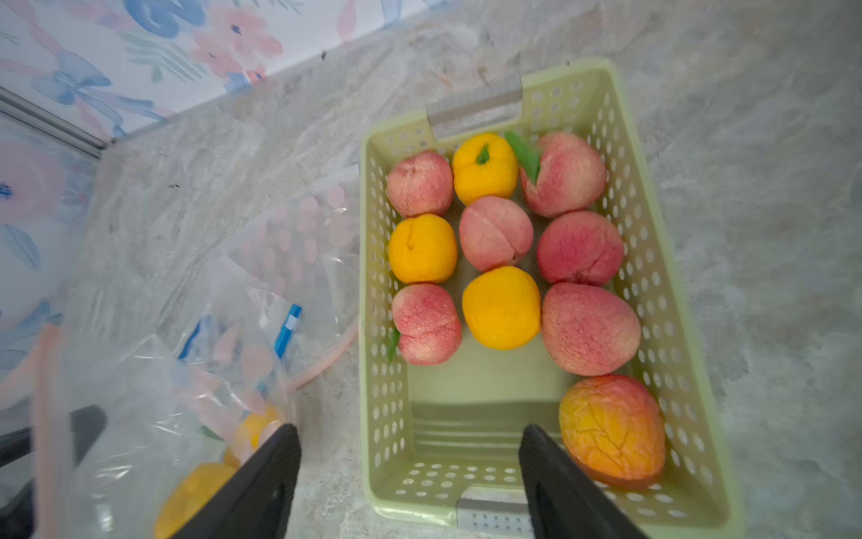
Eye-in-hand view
Is my hand over to the right of the green basket at <447, 416>? Yes or no?
No.
Determine whether the pink peach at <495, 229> lies to the right or left of the gripper in image coordinates.
Right.
Say the robot moves its gripper 110 mm forward in the direction it's pointing. Would the fingertips end up past where they'd be level with the green basket at <447, 416>? Yes or no?
No.
